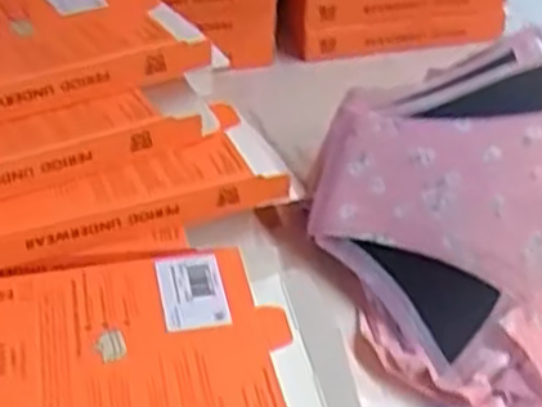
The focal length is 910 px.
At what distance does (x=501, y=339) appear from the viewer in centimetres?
46.4

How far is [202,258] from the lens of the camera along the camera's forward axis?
1.668 ft

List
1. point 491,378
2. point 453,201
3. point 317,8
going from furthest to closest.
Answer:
point 317,8, point 453,201, point 491,378

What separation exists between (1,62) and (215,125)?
5.33 inches

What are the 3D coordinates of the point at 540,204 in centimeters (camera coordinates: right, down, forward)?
(14.3, 0.0, 49.3)

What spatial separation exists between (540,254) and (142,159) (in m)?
0.229

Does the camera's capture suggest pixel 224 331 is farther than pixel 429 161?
No

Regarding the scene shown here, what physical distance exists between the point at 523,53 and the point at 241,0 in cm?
23.6

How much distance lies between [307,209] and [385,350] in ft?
0.410

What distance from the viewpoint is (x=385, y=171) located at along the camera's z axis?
0.531m

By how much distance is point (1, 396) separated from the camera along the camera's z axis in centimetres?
43.3

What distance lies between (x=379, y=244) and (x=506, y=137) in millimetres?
91

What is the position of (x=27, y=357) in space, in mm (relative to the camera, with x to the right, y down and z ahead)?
(-121, 76, 448)

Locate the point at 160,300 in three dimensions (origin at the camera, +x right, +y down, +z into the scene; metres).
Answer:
(-0.059, 0.051, 0.480)

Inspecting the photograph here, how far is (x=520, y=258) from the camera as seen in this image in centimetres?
48.4

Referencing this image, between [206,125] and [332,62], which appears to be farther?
[332,62]

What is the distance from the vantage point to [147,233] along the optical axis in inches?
20.56

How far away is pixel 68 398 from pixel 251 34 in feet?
1.270

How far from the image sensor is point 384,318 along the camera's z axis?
499 mm

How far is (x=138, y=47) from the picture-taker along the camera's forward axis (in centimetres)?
54.6

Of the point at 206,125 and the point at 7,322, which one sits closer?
the point at 7,322

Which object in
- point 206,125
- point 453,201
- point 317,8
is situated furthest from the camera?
point 317,8

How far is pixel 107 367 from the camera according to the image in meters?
0.446
